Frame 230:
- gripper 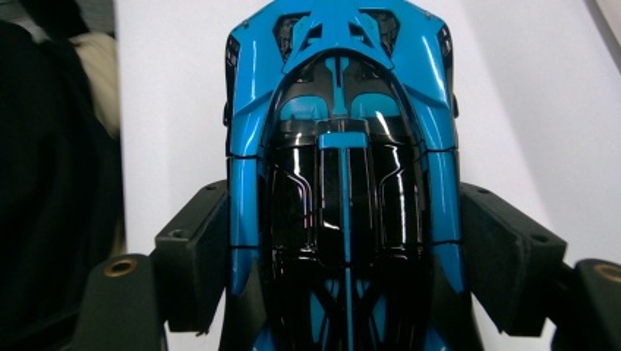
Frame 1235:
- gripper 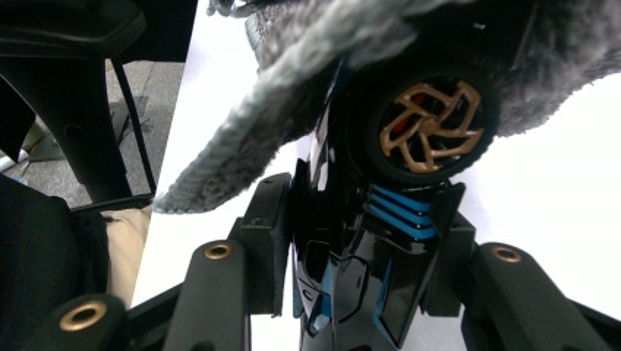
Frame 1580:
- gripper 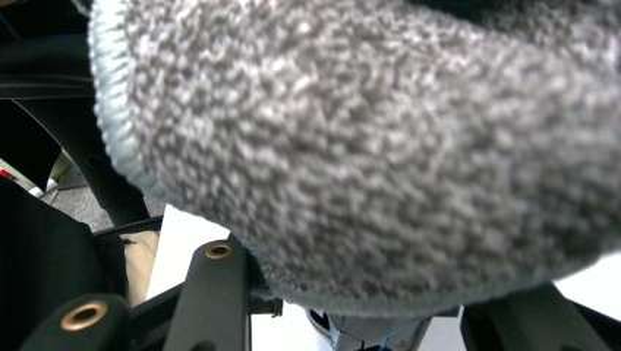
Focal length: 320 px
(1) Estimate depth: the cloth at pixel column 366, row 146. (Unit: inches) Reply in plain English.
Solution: The distance from the camera to the cloth at pixel column 366, row 146 is 2.1 in.
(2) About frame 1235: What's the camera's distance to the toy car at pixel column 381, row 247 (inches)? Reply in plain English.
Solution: The estimated depth of the toy car at pixel column 381, row 247 from the camera is 2.9 in.
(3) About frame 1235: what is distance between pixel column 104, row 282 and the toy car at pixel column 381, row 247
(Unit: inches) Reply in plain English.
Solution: The vector from pixel column 104, row 282 to the toy car at pixel column 381, row 247 has a length of 10.7 in.
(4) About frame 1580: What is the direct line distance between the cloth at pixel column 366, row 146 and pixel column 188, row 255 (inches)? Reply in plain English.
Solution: The 3D distance between the cloth at pixel column 366, row 146 and pixel column 188, row 255 comes to 7.1 in.
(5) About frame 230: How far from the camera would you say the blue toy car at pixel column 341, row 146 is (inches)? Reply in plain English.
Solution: The image puts the blue toy car at pixel column 341, row 146 at a depth of 3.1 in.
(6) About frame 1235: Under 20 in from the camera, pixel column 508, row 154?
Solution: Yes
